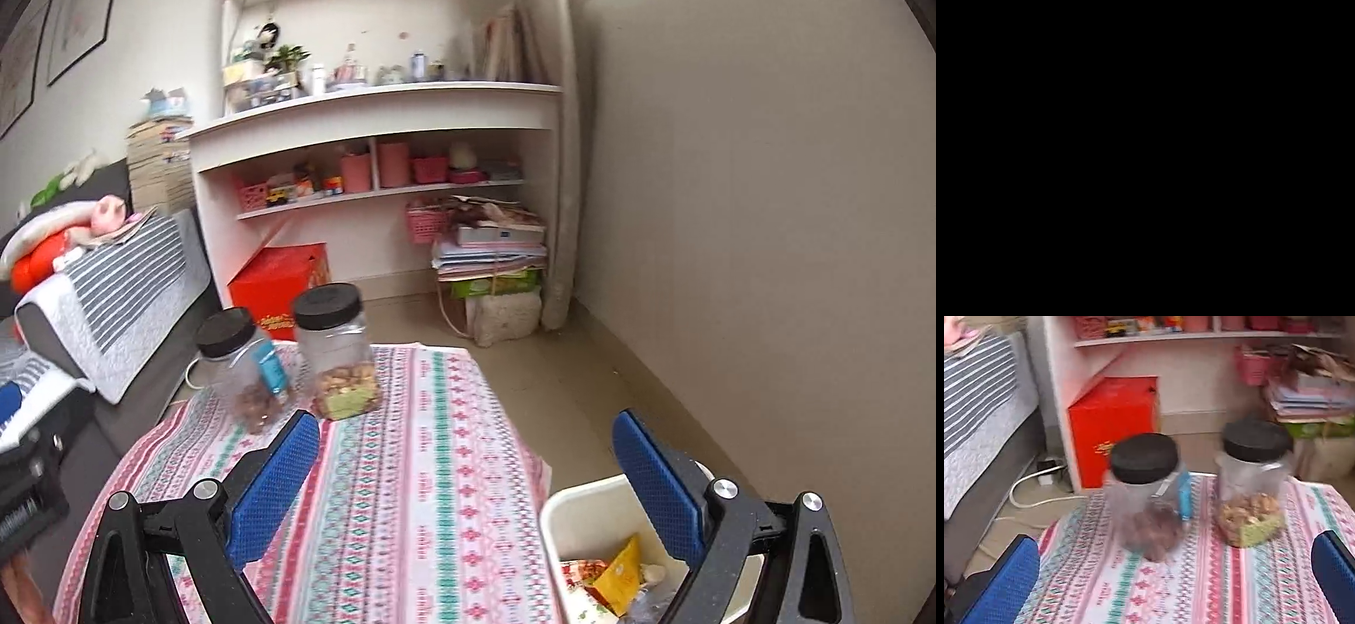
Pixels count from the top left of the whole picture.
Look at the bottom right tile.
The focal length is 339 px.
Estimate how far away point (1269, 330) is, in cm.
111.8
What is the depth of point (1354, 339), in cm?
103.0
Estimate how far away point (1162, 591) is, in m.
0.42
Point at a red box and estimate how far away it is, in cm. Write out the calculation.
Position in the image: (1117, 427)
Opposite edges: (1072, 434), (1159, 429)
Size in the image = √((1159 − 1072)² + (434 − 429)²) = 87 px
True size ≈ 27.2 cm
Depth = focal length × true size ÷ size in the image = 339 × 27.2 ÷ 87 = 106.0 cm
